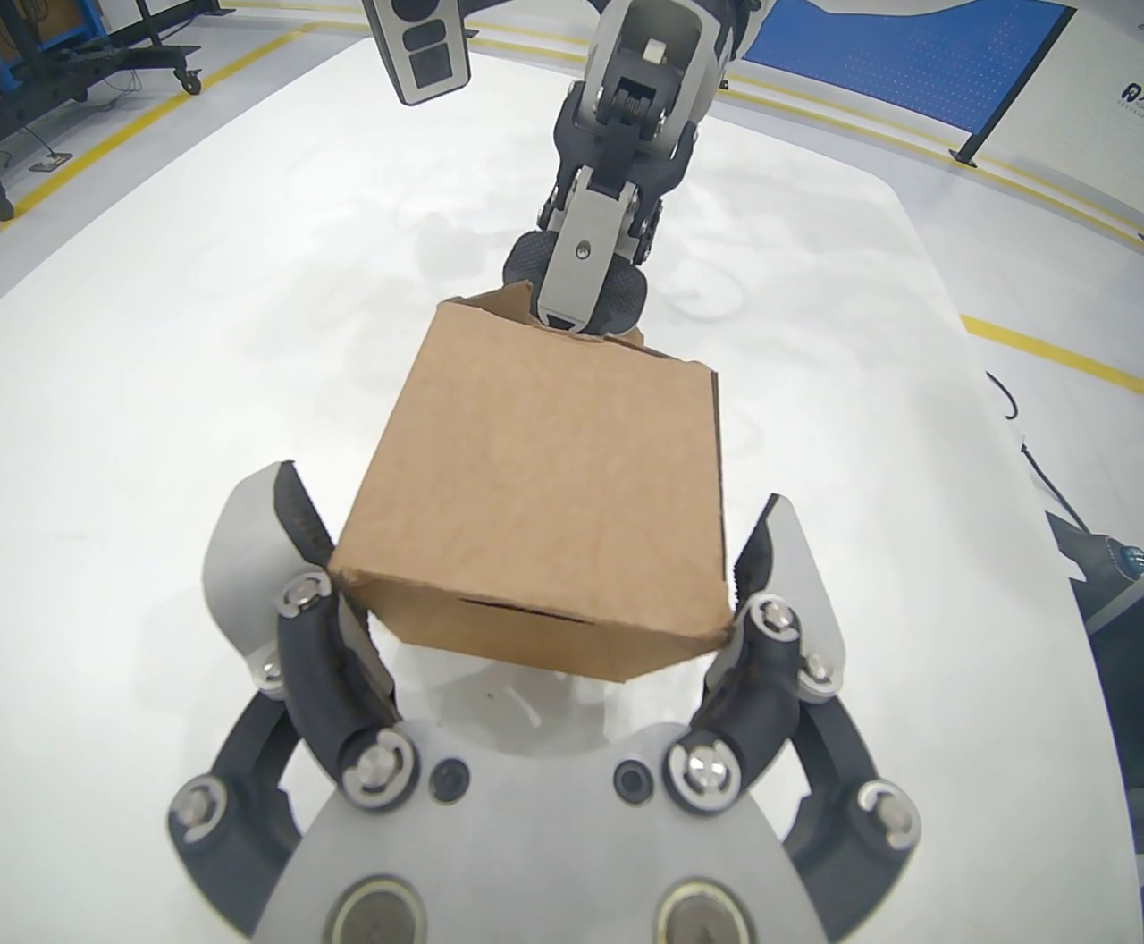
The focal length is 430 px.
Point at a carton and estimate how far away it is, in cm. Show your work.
Pixel: (546, 500)
Opposite edges: (384, 429), (725, 574)
Span in pixels = √((725 - 384)² + (574 - 429)²) = 371 px
Real span ≈ 8.2 cm
Distance = focal length × real span / span in pixels = 430 × 8.2 / 371 = 9.5 cm
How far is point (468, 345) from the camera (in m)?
0.111
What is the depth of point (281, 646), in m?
0.071
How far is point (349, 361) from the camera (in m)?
0.207
